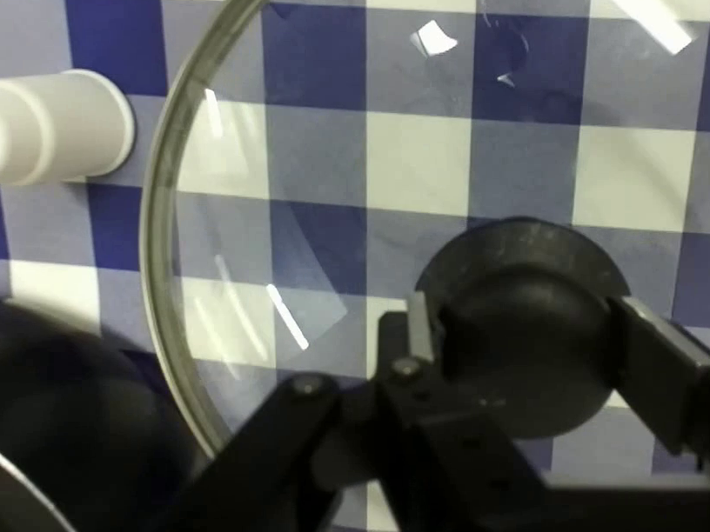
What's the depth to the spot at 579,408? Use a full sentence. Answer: The distance from the camera to the spot at 579,408 is 15.1 cm.
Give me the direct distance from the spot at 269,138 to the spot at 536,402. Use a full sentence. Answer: Measured in 3D, the distance from the spot at 269,138 to the spot at 536,402 is 17.2 cm.
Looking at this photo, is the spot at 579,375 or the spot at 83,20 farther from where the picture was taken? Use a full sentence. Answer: Between the spot at 579,375 and the spot at 83,20, the more distant from the lens is the spot at 83,20.
